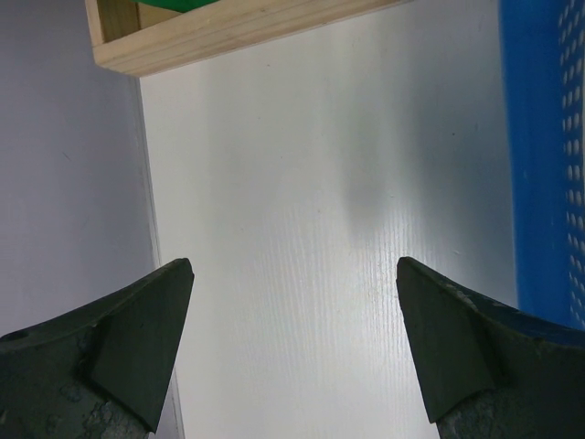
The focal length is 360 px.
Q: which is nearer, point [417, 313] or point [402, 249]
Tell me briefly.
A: Of point [417, 313] and point [402, 249], the shallower in depth is point [417, 313].
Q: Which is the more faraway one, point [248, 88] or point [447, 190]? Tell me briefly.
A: Of point [248, 88] and point [447, 190], the one with the larger depth is point [248, 88].
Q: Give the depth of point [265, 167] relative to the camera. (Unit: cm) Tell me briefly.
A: Seen from the camera, point [265, 167] lies at a depth of 32.0 cm.
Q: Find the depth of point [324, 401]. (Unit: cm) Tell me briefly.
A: From the viewpoint of this photo, point [324, 401] is 32.7 cm away.
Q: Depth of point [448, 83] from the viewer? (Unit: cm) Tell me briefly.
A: Point [448, 83] has a depth from the camera of 25.4 cm.
